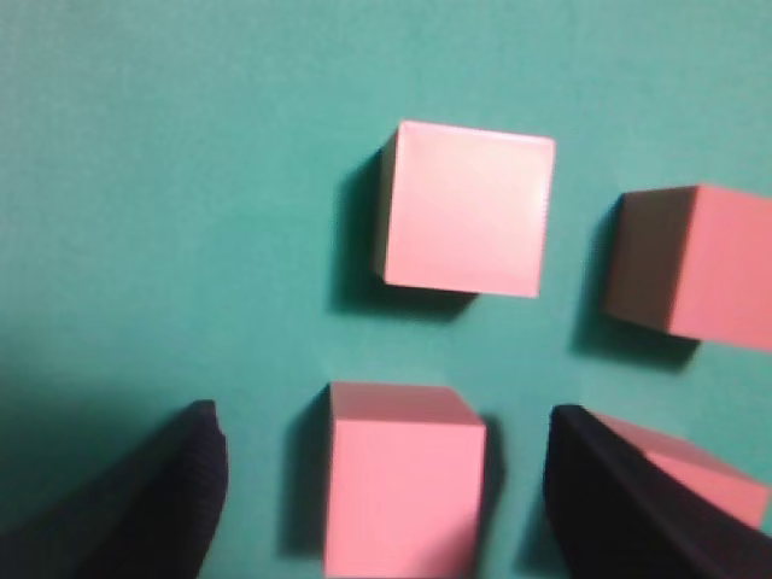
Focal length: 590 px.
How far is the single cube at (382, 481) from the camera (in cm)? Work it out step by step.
Physical size ≈ 3.0 cm
Edges: (328, 479), (483, 485)
Size in the image = √((483 − 328)² + (485 − 479)²) = 155 px
Depth = focal length × physical size / size in the image = 590 × 3.0 / 155 = 11.4 cm
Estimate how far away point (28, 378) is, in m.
0.135
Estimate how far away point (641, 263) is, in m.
0.135
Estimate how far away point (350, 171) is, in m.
0.140
